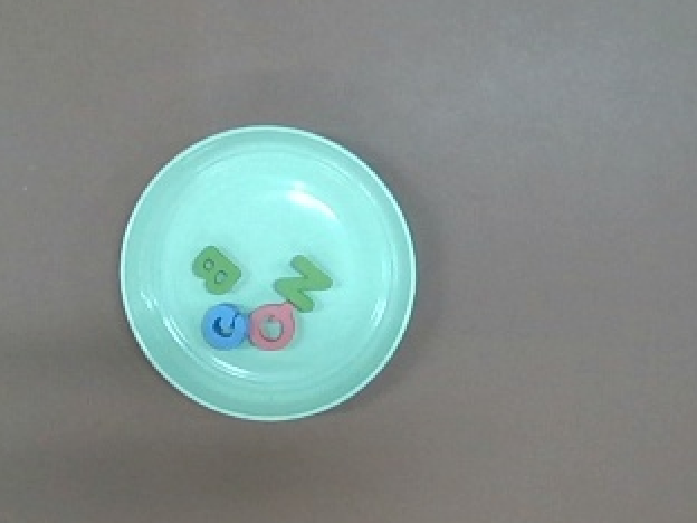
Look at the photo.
**Give me the depth of the surface at (537,251). Roughly is fine.**
598 mm.

**Give me the depth of the surface at (695,325). Roughly is fine.**
597 mm.

**Give me the depth of the surface at (83,392). Roughly is fine.**
616 mm.

**Give me the depth of the surface at (595,276). Roughly is fine.**
597 mm.

**Give me the depth of the surface at (640,316). Roughly is fine.**
598 mm.

